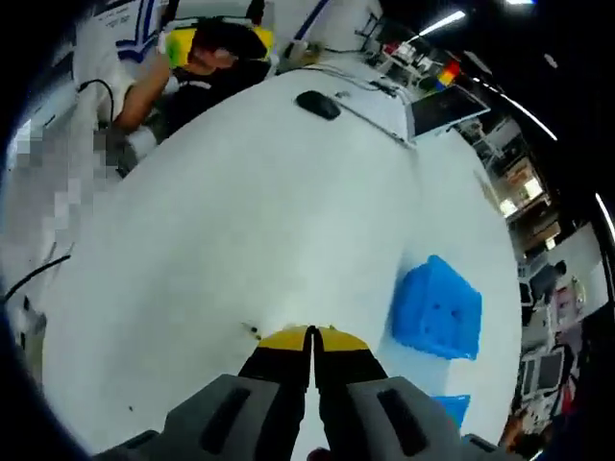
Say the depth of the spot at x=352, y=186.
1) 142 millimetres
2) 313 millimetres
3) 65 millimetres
2
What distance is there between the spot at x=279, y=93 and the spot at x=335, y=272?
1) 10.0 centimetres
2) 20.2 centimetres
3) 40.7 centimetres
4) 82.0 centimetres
3
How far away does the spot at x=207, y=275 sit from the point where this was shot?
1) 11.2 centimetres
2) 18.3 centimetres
2
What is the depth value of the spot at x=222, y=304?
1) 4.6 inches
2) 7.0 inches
2
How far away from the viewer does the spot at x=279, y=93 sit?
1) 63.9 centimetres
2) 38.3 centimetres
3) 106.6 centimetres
2
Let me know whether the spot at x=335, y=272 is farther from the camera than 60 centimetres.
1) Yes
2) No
2
